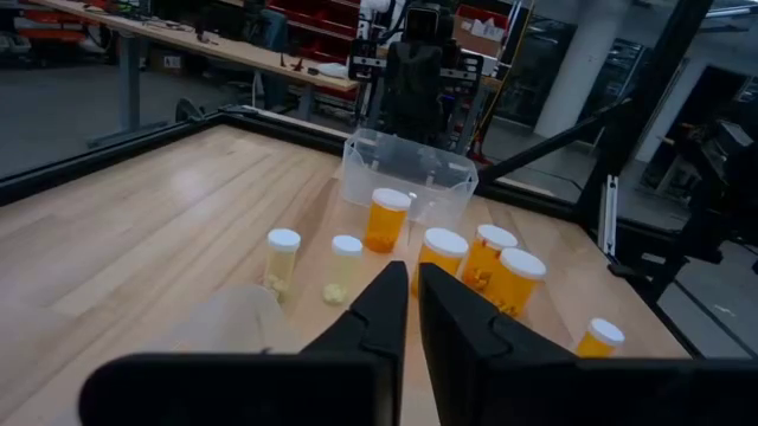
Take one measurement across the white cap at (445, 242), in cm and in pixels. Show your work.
Real size ≈ 4.3 cm
Edges: (425, 236), (467, 250)
Size in the image = √((467 − 425)² + (250 − 236)²) = 44 px
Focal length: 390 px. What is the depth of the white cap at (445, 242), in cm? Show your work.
Depth = focal length × real size / size in the image = 390 × 4.3 / 44 = 38.1 cm
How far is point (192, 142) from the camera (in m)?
0.62
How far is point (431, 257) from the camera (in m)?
0.37
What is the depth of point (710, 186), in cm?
68.7
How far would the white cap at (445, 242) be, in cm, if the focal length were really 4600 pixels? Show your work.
Depth = focal length × real size / size in the image = 4600 × 4.3 / 44 = 449.5 cm
